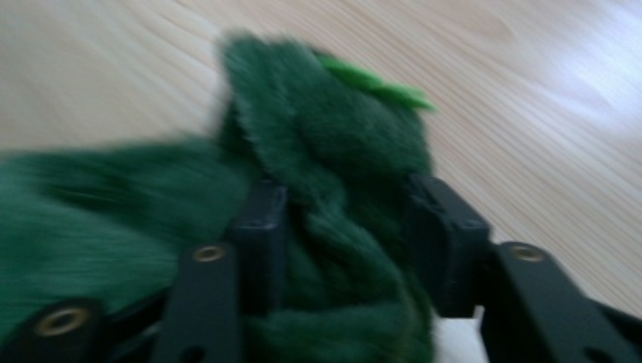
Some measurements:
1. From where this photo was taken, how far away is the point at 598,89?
14.0 cm
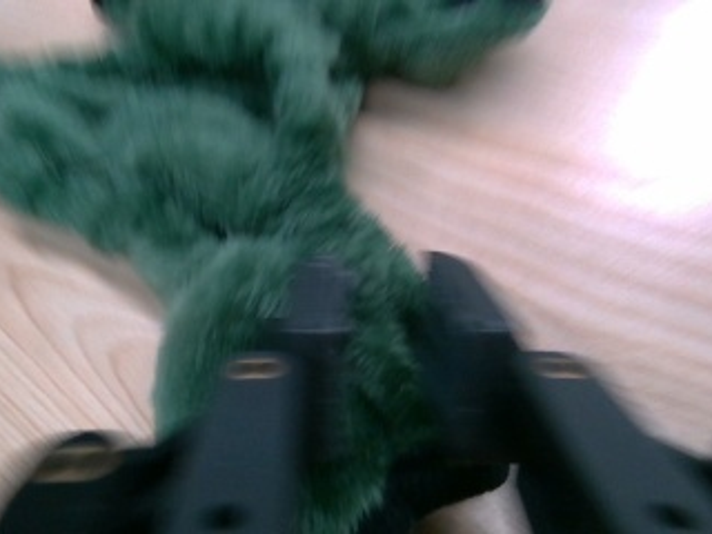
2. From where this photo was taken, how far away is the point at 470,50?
14.7 cm
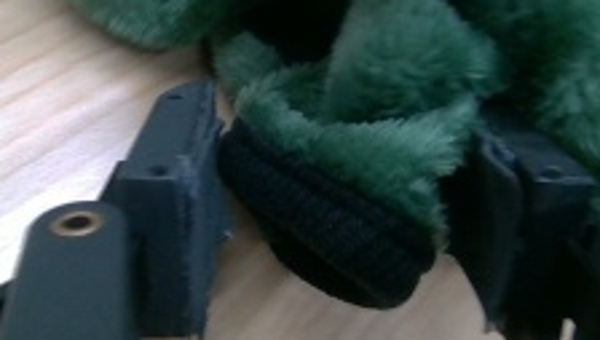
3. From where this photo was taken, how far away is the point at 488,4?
8.2 cm
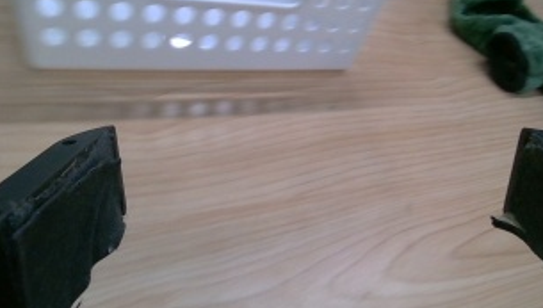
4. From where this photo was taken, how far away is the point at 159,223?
15.1 cm
